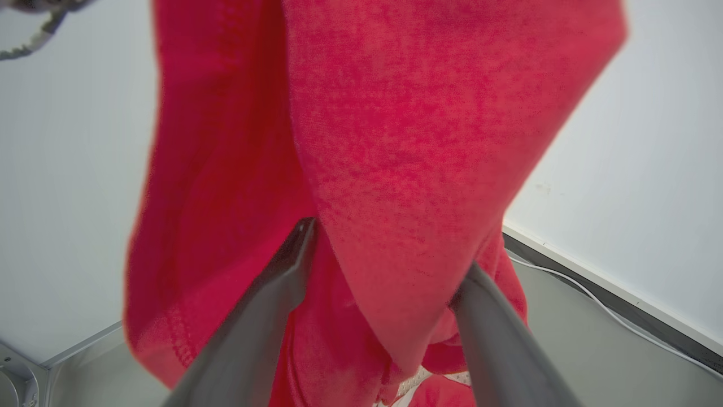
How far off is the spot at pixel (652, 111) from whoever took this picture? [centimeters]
39.4 centimeters.

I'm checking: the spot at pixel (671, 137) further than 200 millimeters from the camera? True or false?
True.

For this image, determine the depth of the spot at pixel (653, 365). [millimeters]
474 millimeters.

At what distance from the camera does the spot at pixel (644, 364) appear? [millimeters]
481 millimeters.

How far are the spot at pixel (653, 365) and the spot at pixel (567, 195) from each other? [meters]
0.338 meters.

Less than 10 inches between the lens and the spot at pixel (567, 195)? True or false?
False.

